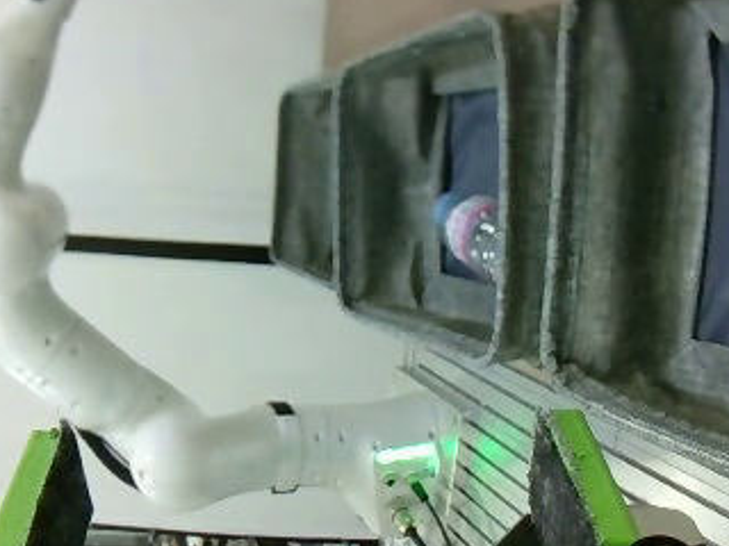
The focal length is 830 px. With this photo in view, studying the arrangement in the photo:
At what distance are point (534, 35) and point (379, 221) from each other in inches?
12.29

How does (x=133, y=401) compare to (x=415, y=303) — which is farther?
(x=133, y=401)

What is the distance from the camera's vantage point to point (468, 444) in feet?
3.123

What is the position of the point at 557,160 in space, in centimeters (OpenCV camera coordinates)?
(10.0, -5.7, 42.1)

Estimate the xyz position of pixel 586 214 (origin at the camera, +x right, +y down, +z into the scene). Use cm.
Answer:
(11.6, -2.9, 42.2)

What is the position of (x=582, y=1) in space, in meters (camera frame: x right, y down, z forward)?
(0.115, -0.138, 0.405)

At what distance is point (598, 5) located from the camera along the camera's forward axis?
408 millimetres

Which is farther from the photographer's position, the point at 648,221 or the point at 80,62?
the point at 80,62

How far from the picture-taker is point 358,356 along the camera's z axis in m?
1.622

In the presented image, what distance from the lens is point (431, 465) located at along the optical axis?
1.012m

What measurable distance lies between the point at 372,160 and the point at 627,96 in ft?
1.163

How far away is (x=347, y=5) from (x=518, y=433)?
0.588 metres

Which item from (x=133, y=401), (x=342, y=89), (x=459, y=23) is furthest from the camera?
(x=133, y=401)

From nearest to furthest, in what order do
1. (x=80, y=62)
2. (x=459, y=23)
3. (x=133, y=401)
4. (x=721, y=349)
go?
(x=721, y=349)
(x=459, y=23)
(x=133, y=401)
(x=80, y=62)

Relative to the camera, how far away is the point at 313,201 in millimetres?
1035

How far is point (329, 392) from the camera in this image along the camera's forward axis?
5.442 feet

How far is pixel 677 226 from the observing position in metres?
0.433

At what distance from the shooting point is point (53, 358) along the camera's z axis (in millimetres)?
877

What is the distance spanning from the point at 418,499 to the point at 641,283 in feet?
2.121

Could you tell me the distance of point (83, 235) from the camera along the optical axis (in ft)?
4.622

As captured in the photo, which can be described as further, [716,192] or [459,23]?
[459,23]

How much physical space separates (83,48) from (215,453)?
84.3 centimetres
